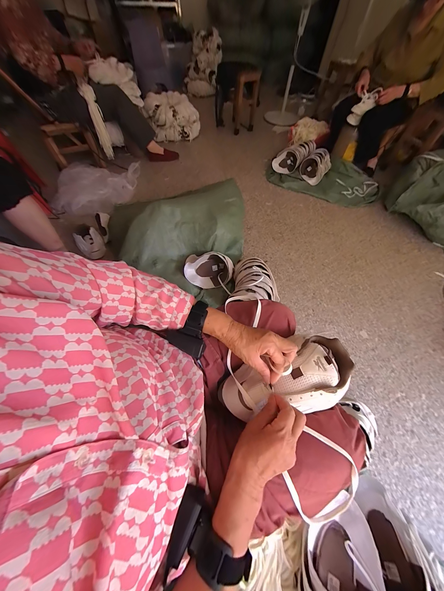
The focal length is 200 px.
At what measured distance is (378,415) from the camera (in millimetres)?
715

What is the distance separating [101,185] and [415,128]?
2.194 meters

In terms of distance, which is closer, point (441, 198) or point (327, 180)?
point (441, 198)

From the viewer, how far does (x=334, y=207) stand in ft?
4.310

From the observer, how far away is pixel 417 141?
138.5cm

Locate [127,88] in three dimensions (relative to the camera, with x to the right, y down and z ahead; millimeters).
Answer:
(-496, -1089, 1033)

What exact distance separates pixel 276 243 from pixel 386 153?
1289 mm

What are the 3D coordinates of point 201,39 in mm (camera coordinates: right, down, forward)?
(-170, -2141, 1645)

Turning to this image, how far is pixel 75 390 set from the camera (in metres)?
0.191

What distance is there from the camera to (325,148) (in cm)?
150.1

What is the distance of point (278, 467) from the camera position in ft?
0.872

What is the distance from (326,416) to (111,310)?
40.5cm

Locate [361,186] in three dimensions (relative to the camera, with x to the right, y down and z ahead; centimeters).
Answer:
(101.3, -79.4, 142.6)

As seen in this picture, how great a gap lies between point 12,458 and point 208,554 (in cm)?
24.7

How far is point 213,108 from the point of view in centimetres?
171.9

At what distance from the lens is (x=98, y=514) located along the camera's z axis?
0.172m

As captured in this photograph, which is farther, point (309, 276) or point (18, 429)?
point (309, 276)

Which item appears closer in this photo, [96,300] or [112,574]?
[112,574]

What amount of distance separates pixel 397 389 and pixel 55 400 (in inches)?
41.48

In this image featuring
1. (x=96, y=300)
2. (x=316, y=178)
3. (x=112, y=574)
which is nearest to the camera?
(x=112, y=574)

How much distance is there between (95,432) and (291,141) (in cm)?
213.6

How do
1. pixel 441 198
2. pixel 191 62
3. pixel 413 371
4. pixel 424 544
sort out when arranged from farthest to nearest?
pixel 191 62
pixel 441 198
pixel 413 371
pixel 424 544

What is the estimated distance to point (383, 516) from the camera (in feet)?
1.766
